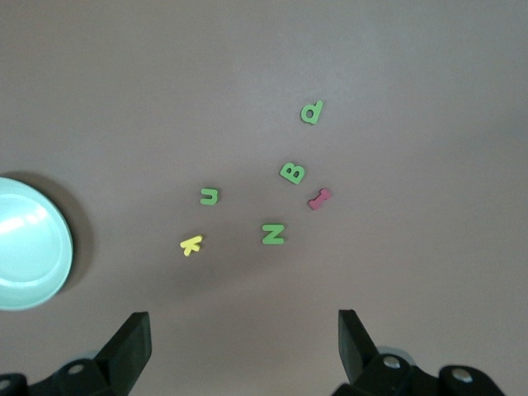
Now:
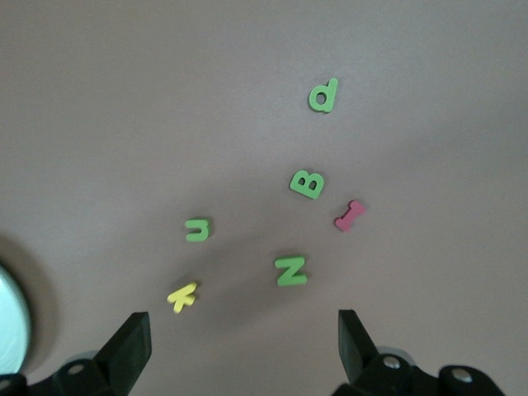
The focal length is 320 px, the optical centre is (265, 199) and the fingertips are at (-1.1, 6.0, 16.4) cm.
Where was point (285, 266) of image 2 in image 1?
[269, 230]
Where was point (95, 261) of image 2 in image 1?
[128, 211]
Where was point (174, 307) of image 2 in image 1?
[184, 251]
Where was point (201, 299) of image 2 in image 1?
[205, 248]
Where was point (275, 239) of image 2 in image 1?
[264, 210]
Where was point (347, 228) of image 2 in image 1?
[317, 208]
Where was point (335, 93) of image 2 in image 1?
[320, 111]
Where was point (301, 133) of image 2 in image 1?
[292, 136]
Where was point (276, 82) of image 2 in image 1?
[279, 97]
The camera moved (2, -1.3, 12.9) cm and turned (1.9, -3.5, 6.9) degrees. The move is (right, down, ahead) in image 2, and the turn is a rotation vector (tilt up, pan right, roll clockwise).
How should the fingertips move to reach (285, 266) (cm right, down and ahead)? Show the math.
Same point in image 1: (269, 230)
Lens distortion: small
Without the rotation = (269, 230) rotated by (-1.9, 3.5, -6.9) degrees = (293, 239)
Disparity in y = 239 - 266 = -27 px
Pixels from centre = 239 - 199 = 40 px
Depth = (focal length * move down - pixels from centre * move ahead) / disparity = (320 * (-1.3) - 40 * 12.9) / (-27) = (-416 - 516) / (-27) = -932 / (-27) = 34.5 cm
Right of the camera = (x - centre x) * depth / focal length = (285 - 265) * 34.5 / 320 = 2.2 cm
Down from the camera = (y - centre y) * depth / focal length = (266 - 199) * 34.5 / 320 = 7.2 cm
Offset = (right, down, depth) - fingertips = (2.2, 7.2, 34.5) - (-1.1, 6.0, 16.4) = (3.3, 1.2, 18.1) cm
Between the fingers? no
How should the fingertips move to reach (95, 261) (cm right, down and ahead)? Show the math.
Same point in image 1: (128, 211)
Lens distortion: small
Without the rotation = (128, 211) rotated by (-1.9, 3.5, -6.9) degrees = (153, 236)
Disparity in x = 153 - 95 = 58 px
Pixels from centre = 153 - 265 = -112 px
Depth = (focal length * move right - pixels from centre * move ahead) / disparity = (320 * 2 - (-112) * 12.9) / 58 = (640 - (-1444.8)) / 58 = 2084.8 / 58 = 35.9 cm
Right of the camera ~ -19.3 cm
Down from the camera ~ 7.1 cm
Offset = (right, down, depth) - fingertips = (-19.3, 7.1, 35.9) - (-1.1, 6.0, 16.4) = (-18.2, 1.1, 19.5) cm
Between the fingers? no
